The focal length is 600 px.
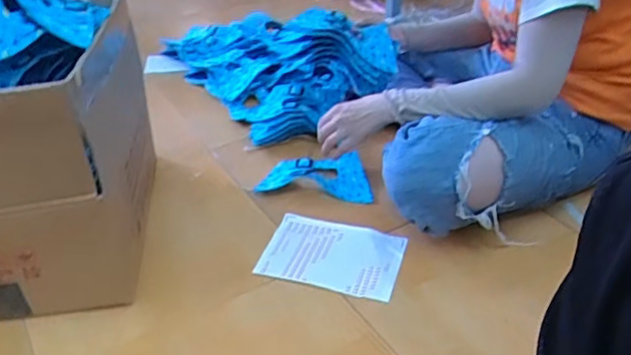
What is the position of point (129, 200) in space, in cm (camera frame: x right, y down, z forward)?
(-26.7, 3.2, 86.7)

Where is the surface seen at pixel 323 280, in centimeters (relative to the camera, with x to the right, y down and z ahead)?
(1.1, 15.1, 88.9)

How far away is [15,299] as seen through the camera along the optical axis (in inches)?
32.10

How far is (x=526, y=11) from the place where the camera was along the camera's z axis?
2.942 ft

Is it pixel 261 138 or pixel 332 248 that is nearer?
pixel 332 248

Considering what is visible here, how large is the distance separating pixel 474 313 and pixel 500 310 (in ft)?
0.116

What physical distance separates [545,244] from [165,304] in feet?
1.867

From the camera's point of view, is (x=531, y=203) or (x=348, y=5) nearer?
(x=531, y=203)

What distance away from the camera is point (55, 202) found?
2.420 feet

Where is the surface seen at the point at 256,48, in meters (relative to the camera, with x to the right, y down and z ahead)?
(-0.141, -0.310, 1.454)

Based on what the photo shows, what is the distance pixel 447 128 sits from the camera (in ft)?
2.929

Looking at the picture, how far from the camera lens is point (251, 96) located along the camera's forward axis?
135.1cm

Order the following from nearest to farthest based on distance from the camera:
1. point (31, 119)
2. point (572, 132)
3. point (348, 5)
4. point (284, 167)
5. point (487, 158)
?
1. point (31, 119)
2. point (487, 158)
3. point (572, 132)
4. point (284, 167)
5. point (348, 5)

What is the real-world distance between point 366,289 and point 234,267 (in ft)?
0.661

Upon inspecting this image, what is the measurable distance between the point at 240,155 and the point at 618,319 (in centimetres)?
96.9

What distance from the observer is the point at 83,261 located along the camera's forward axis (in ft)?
2.677

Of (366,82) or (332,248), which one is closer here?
(332,248)

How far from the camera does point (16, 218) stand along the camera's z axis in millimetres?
738

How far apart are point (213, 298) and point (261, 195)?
0.856ft

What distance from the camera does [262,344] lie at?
0.785 metres

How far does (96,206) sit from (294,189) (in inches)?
15.51

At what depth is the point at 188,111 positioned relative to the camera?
53.52 inches

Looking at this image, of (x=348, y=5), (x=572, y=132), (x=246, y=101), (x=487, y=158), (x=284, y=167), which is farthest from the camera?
(x=348, y=5)
